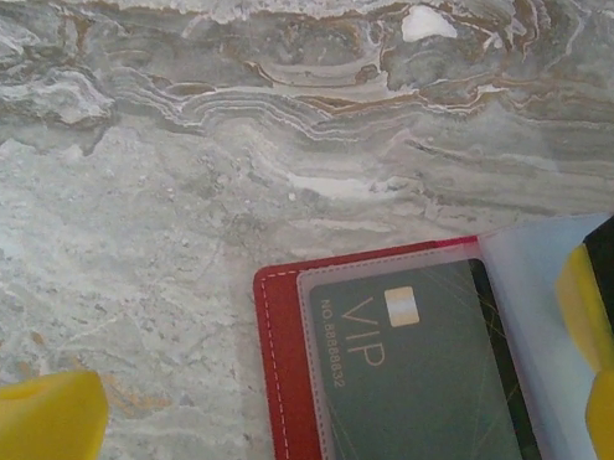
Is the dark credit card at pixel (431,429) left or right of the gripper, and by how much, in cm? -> 2.3 cm right.
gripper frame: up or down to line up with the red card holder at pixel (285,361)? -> Down.
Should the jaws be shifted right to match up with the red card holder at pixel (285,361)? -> No.
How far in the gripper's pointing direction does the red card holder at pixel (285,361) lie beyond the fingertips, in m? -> 0.040 m.
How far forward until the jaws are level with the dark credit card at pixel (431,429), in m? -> 0.025 m.
